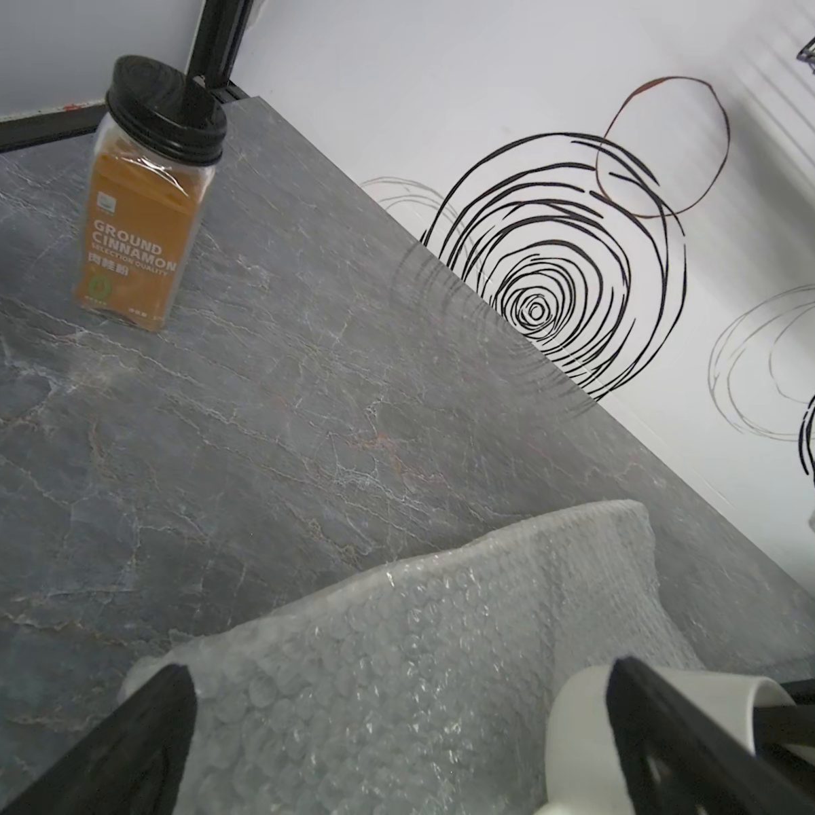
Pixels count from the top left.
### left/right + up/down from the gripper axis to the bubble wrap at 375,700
0.9 cm to the left and 11.7 cm down

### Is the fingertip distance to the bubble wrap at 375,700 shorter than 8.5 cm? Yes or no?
no

